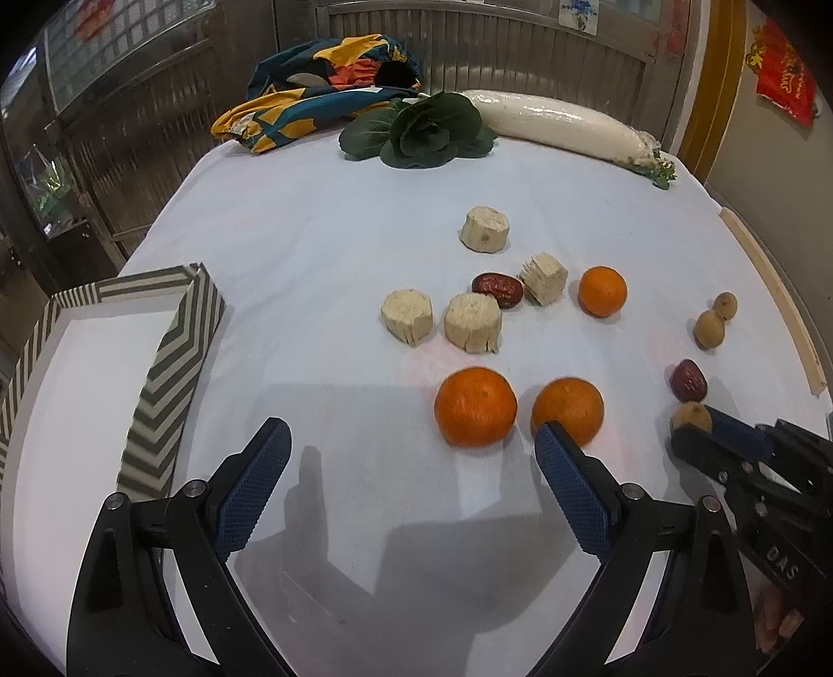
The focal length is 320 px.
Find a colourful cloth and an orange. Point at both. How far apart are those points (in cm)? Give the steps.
Colourful cloth: at (319, 80), depth ≈ 37.4 cm
Orange: at (475, 405), depth ≈ 11.7 cm
Difference in the image plane ≈ 47.3 cm
Depth difference = 37.4 − 11.7 = 25.7 cm
Total distance = √(difference in the image plane² + depth difference²) = √(47.3² + 25.7²) = 53.8 cm
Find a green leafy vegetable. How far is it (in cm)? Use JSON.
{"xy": [438, 130], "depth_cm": 29.6}
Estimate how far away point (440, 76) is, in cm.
43.7
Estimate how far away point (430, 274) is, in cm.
19.6
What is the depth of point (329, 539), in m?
0.110
